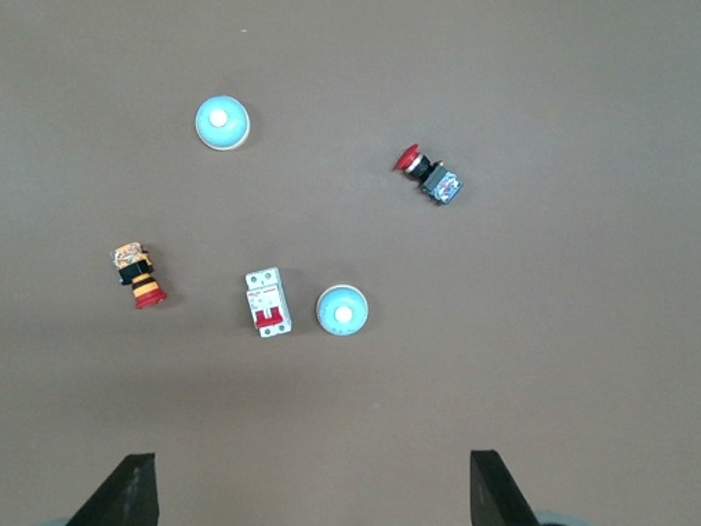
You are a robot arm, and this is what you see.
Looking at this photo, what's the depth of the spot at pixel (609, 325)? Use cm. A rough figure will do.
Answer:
69 centimeters.
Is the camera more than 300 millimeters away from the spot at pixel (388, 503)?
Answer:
Yes.
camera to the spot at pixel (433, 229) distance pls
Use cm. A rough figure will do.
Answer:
68 centimeters.
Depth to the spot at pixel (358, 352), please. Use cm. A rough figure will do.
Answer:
68 centimeters.
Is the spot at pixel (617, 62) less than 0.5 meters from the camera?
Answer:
No.
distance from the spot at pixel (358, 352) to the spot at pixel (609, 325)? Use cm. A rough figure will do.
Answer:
33 centimeters.
